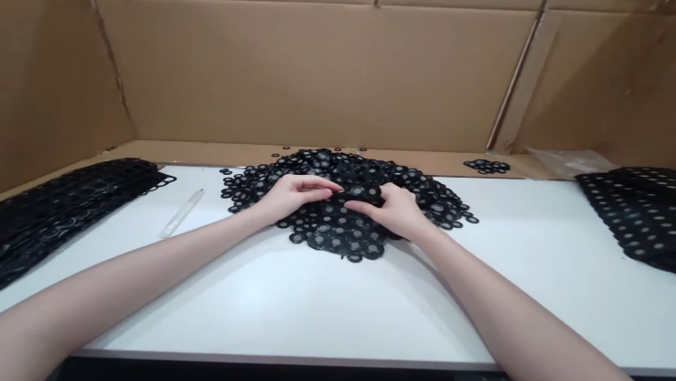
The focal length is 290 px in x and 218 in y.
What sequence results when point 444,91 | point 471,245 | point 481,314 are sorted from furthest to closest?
point 444,91 > point 471,245 > point 481,314

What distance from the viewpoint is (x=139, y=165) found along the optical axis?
0.51m

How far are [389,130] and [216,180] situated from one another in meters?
0.45

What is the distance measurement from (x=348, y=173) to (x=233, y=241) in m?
0.23

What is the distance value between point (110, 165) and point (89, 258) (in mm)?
244

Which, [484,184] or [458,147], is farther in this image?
[458,147]

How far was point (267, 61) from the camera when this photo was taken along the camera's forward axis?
592 mm

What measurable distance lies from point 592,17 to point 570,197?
0.50 m

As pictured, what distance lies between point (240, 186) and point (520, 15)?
29.31 inches

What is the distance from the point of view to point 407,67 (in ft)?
2.05

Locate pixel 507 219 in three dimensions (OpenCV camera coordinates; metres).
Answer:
(0.267, 0.056, 0.493)

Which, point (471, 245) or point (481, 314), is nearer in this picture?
point (481, 314)

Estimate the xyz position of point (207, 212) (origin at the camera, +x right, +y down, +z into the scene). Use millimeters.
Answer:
(-200, 43, 444)

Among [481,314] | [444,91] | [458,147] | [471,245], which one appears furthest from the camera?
[458,147]

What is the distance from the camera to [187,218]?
1.390ft

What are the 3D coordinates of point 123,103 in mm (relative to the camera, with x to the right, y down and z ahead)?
(-538, -285, 644)

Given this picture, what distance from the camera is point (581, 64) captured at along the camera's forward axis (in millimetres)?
619

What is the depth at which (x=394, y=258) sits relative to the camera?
39.0 cm

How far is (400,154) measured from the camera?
749mm

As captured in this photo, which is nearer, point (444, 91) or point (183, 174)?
point (183, 174)

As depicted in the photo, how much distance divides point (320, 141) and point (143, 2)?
0.56 metres

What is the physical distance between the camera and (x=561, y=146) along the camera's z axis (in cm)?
77.9

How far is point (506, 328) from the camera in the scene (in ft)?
0.90
